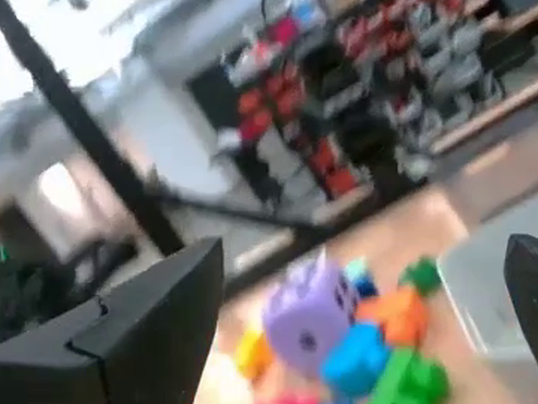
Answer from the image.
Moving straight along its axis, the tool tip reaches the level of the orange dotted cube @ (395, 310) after 265 mm.
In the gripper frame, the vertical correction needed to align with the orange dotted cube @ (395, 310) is 210 mm down.
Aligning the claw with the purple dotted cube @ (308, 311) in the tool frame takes 19 mm left and 220 mm down.
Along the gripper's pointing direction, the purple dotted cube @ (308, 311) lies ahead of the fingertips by 277 mm.
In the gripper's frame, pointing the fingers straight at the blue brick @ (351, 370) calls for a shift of 17 mm right and 234 mm down.
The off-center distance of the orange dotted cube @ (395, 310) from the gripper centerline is 58 mm right.
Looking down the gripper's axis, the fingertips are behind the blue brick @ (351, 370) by 217 mm.
